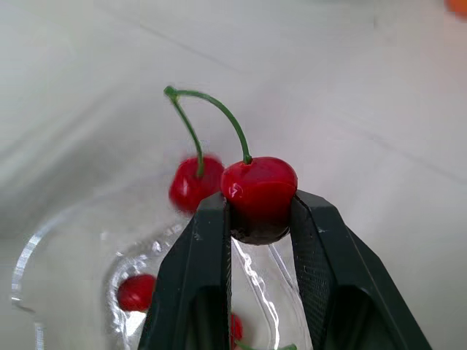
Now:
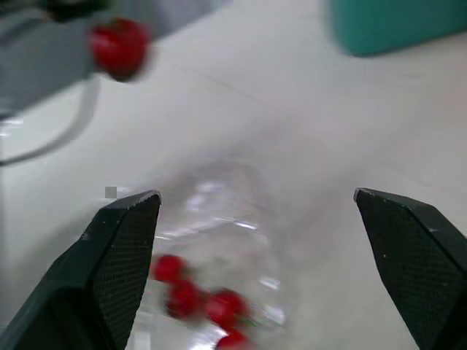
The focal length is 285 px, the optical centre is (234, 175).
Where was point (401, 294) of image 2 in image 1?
on the gripper
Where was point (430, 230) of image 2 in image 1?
on the gripper
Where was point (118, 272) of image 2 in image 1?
on the gripper
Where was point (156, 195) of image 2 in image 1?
on the gripper
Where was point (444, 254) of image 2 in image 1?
on the gripper
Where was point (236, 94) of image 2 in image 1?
[170, 49]
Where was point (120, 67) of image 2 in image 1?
moved
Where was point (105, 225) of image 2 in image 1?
on the gripper
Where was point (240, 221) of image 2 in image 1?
hidden
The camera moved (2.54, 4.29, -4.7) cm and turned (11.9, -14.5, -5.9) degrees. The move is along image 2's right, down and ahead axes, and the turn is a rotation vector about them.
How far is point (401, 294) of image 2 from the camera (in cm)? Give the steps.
Match in image 1: it moves with the camera, so can't triangulate
Depth by eye: about 7.5 cm
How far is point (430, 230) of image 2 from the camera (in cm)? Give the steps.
Match in image 1: it moves with the camera, so can't triangulate
Depth by eye: about 6.6 cm
